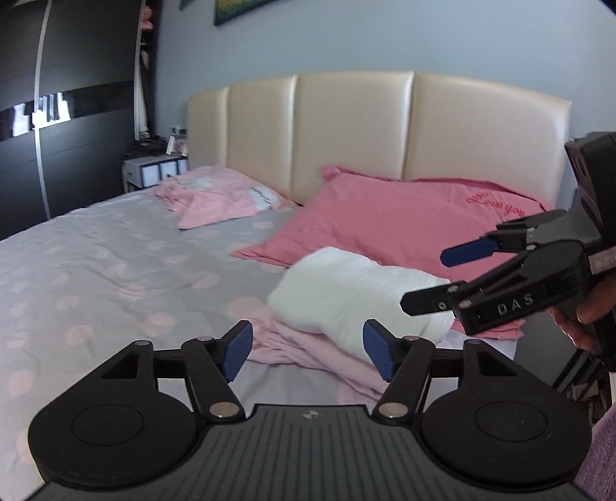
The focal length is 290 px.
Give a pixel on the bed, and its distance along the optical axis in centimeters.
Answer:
(96, 269), 65.0 centimeters

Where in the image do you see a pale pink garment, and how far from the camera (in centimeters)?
(308, 347), 41.1 centimeters

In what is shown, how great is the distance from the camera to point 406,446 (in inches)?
1.87

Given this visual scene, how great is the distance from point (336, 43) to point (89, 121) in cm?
203.0

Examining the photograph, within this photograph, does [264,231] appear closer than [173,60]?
Yes

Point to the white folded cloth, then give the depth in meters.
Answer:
[346,296], 0.456 meters

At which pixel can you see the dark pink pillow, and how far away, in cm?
[392,219], 65.7 cm

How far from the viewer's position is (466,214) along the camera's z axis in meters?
0.59

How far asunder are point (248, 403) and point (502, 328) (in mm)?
496

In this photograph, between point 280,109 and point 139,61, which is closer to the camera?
point 280,109

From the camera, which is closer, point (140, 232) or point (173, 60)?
point (140, 232)

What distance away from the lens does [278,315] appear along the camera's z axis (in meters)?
0.43

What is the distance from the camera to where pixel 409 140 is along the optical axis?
0.78 meters

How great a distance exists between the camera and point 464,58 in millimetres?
611

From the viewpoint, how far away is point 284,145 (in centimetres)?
110.4

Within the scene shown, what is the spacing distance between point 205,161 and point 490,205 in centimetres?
147.2

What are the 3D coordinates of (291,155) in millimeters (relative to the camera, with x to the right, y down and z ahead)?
(-77, -407, 1104)

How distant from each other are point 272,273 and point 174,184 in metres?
0.83

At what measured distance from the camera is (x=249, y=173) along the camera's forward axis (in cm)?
130.8

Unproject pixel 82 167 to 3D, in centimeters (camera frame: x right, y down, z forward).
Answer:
(-183.4, -72.2, 168.7)

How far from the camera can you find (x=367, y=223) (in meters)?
0.68
